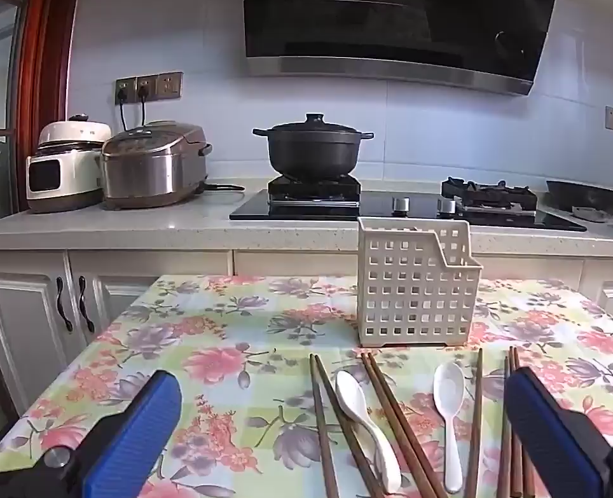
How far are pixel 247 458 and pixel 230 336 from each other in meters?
0.23

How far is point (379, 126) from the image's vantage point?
1214 millimetres

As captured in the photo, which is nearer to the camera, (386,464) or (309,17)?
(386,464)

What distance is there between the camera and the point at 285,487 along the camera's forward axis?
0.851 feet

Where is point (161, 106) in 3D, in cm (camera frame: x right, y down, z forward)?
(-50.1, -48.5, 121.9)

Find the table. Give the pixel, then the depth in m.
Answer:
(193, 329), 0.522 m

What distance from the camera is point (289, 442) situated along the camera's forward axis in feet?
1.02

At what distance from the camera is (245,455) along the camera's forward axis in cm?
29.3

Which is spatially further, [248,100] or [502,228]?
[248,100]

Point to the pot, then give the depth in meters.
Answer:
[311, 154], 0.881 meters

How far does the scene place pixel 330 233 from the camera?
68.8 cm

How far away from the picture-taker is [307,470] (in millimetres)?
277

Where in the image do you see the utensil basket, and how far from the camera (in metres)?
(414, 290), 0.450 metres

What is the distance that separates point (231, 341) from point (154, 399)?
1.327 ft

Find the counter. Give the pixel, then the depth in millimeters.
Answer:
(91, 227), 743 millimeters

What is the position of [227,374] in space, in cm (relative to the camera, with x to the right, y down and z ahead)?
(-8.9, 13.7, 41.3)

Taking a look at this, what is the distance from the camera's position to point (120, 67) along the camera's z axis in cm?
118.4

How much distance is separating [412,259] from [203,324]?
299 mm

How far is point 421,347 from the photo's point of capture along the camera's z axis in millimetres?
467

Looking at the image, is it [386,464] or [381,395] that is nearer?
[386,464]

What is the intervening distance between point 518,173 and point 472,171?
0.18 meters
